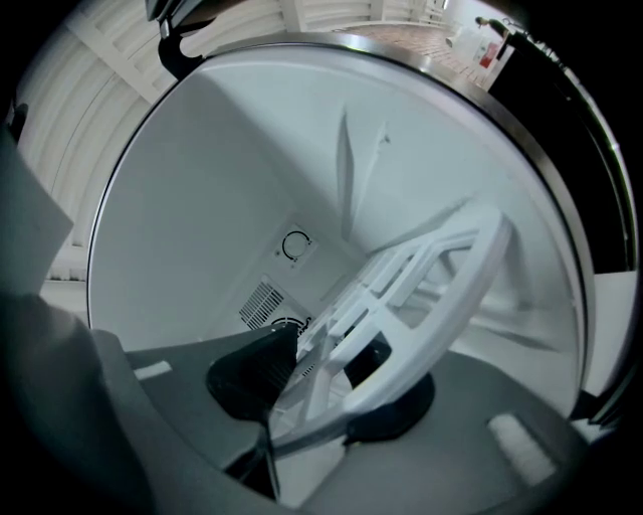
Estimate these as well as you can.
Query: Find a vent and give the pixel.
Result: x=264, y=301
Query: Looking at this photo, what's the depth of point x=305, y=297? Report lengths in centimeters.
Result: 22.9 cm.
